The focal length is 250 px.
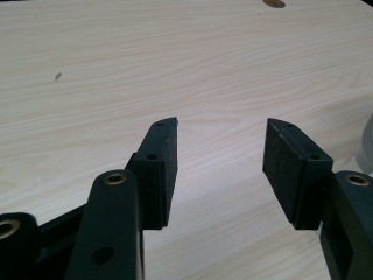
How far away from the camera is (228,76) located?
0.358m

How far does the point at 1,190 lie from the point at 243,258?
8.61 inches

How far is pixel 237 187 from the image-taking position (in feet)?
0.820

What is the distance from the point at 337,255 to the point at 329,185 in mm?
20

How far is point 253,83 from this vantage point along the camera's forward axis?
1.160ft

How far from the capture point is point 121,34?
0.402 meters

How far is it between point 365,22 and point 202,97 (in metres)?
0.454

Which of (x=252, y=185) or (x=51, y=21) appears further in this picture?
(x=51, y=21)

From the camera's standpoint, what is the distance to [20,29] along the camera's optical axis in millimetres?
387

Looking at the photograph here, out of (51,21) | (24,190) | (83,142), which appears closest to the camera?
(24,190)

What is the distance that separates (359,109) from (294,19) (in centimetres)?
25.3

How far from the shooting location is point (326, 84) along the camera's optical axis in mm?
366

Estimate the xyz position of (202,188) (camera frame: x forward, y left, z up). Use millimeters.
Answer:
(246, -16, -47)

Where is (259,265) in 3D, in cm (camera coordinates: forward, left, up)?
(20.6, -6.1, -10.4)

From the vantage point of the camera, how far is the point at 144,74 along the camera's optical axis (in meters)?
0.346

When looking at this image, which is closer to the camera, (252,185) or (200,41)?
(252,185)

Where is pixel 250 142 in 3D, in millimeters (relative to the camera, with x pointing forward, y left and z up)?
(286, -73, -3)

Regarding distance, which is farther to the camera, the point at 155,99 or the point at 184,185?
the point at 155,99

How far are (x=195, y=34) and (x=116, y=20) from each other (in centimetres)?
13.3

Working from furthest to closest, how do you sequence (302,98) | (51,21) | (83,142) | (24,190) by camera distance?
(51,21)
(302,98)
(83,142)
(24,190)

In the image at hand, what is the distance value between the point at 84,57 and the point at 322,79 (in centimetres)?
34.9

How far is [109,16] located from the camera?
1.429 ft

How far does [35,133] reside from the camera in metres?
0.274
